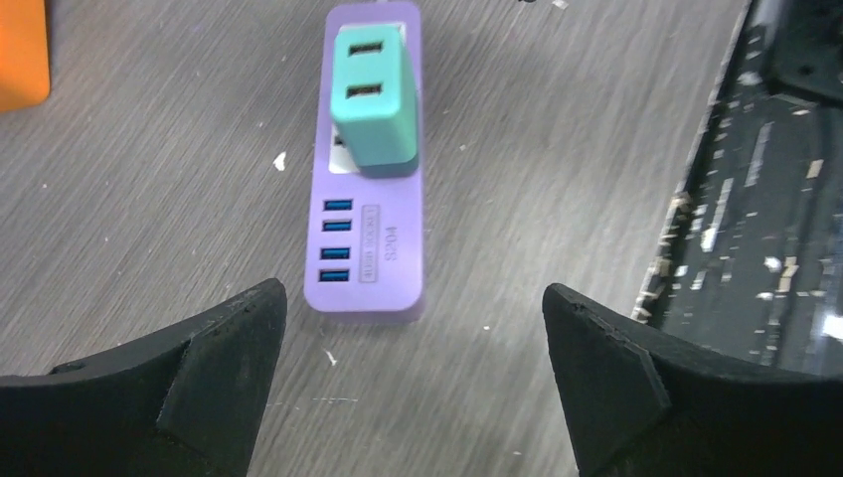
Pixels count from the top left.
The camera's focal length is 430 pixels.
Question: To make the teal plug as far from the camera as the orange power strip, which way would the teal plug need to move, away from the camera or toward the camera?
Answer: Away from the camera.

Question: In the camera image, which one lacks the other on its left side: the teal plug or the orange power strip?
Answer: The orange power strip.

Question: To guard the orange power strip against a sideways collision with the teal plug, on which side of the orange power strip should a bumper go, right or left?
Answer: Right.

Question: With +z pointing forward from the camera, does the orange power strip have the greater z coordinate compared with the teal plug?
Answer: Yes.

